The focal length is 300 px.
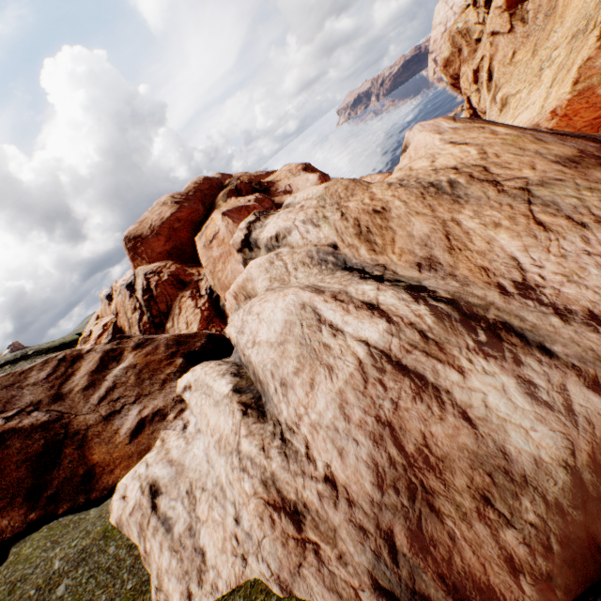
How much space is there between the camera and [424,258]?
11.9 ft

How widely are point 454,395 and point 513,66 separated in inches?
1495

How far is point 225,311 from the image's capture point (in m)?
36.4

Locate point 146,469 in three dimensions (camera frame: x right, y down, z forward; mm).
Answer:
(-1933, 2122, 3783)

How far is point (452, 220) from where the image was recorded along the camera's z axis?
3789 millimetres

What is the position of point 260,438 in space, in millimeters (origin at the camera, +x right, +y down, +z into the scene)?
(-406, 1400, 3059)

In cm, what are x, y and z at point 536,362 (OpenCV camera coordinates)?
(206, 54, 262)

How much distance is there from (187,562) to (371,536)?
1.82 meters

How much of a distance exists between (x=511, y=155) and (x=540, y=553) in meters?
4.53

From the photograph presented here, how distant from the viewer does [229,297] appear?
862 centimetres

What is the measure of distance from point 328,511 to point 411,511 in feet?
2.22

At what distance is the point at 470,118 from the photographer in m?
5.59

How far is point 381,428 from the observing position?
2.63 metres

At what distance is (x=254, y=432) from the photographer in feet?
10.2

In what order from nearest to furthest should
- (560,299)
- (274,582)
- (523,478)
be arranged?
(523,478) < (274,582) < (560,299)

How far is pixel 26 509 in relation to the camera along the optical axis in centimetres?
391

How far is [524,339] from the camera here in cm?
275

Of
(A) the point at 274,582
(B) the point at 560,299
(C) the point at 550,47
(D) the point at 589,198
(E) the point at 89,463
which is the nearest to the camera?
(A) the point at 274,582

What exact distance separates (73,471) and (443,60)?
61.0m

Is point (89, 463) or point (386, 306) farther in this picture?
point (89, 463)

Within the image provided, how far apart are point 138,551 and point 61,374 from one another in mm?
3905

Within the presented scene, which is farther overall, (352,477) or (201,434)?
(201,434)

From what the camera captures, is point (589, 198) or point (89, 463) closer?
point (589, 198)
